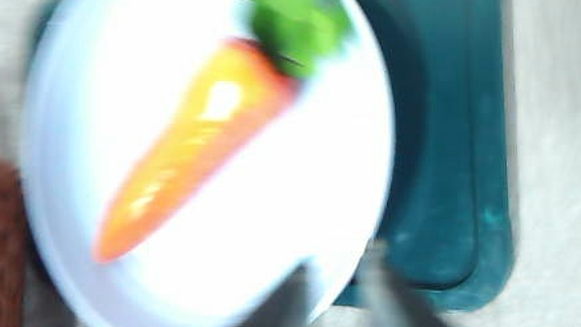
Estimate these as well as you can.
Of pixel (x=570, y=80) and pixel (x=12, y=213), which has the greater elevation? Pixel (x=12, y=213)
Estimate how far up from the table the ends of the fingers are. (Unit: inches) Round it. 5 inches
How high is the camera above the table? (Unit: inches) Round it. 9 inches
